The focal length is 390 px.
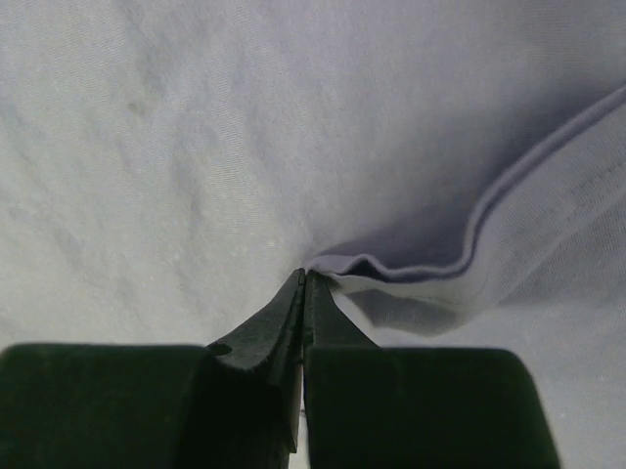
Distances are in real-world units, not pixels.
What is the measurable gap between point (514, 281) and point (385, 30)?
0.092 metres

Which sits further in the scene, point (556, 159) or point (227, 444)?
point (556, 159)

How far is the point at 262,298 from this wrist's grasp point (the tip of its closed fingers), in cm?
2.7

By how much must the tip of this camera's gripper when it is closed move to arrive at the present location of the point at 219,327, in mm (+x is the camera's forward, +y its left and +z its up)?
(30, 42, -26)

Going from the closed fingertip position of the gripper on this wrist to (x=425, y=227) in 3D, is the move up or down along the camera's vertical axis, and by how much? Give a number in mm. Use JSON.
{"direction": "up", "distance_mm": 20}

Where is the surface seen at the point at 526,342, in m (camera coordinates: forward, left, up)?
(0.146, -0.079, -0.042)

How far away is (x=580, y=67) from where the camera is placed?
104mm

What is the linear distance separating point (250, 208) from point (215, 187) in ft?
0.051

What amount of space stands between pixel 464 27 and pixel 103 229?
0.159 metres

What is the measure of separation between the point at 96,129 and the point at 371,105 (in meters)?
0.106

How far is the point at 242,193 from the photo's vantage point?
14.5 cm

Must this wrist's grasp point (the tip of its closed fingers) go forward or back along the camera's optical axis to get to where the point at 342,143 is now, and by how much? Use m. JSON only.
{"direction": "back", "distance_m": 0.021}

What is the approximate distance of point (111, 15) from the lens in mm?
126

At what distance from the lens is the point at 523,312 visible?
0.460ft

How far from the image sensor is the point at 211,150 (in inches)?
5.52

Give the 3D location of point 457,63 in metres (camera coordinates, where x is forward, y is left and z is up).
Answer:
(0.110, -0.039, 0.049)

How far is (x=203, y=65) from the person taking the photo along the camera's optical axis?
127 millimetres

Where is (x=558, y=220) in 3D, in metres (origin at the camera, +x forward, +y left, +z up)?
(0.117, -0.073, 0.004)

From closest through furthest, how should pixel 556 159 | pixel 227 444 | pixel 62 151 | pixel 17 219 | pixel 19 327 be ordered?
pixel 227 444 < pixel 556 159 < pixel 62 151 < pixel 17 219 < pixel 19 327

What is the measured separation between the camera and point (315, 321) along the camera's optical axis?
93 mm

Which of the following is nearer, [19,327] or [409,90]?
[409,90]

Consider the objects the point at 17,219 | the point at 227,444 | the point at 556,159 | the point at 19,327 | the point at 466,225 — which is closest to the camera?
the point at 227,444

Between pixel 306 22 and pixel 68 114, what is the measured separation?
0.328 feet

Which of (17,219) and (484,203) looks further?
(17,219)

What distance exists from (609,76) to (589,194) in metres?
0.032

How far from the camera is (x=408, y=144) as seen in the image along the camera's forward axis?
123 mm

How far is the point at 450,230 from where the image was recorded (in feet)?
0.436
